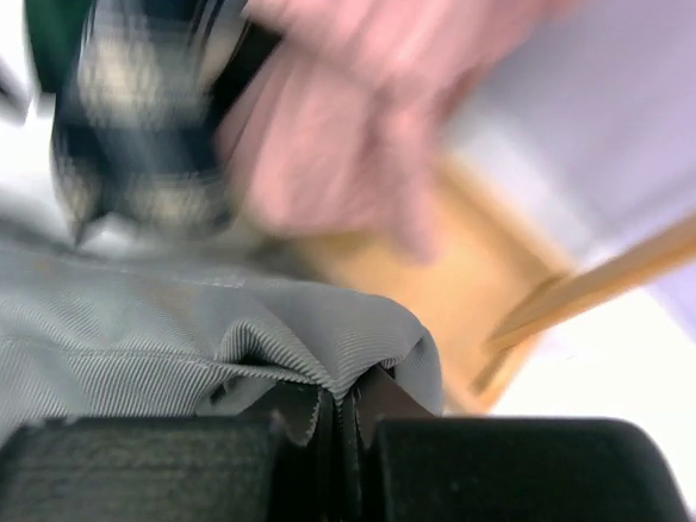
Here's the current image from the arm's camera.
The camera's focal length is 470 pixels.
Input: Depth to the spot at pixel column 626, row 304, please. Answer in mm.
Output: 663 mm
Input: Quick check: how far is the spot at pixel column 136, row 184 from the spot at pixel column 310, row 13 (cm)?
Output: 14.4 cm
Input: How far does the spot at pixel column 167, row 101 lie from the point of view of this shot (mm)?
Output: 234 mm
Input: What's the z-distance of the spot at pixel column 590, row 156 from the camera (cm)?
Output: 64.7 cm
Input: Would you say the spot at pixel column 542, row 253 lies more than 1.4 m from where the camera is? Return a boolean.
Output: False
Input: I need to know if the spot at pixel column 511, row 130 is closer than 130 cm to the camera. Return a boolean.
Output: True
